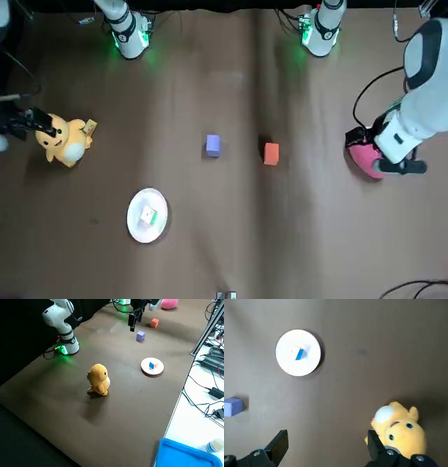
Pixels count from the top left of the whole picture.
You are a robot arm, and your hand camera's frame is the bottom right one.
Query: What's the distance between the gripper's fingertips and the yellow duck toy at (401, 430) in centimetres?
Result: 30.0
